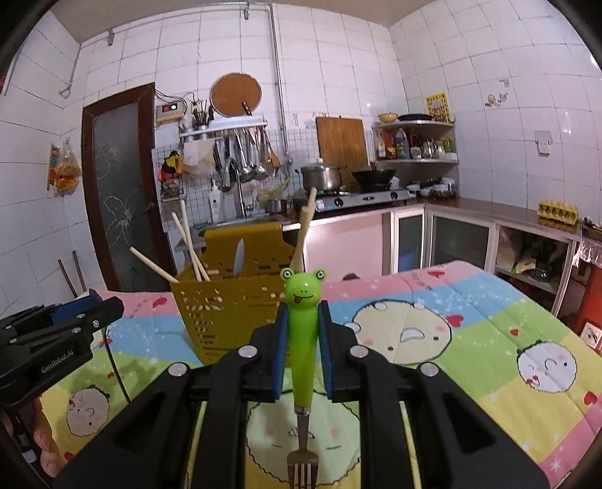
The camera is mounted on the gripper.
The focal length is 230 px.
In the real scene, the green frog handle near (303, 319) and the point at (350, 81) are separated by 2.15 metres, point to point.
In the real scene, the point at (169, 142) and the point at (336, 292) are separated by 1.53 metres, point to point.
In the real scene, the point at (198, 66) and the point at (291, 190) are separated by 1.23 metres, point to point.
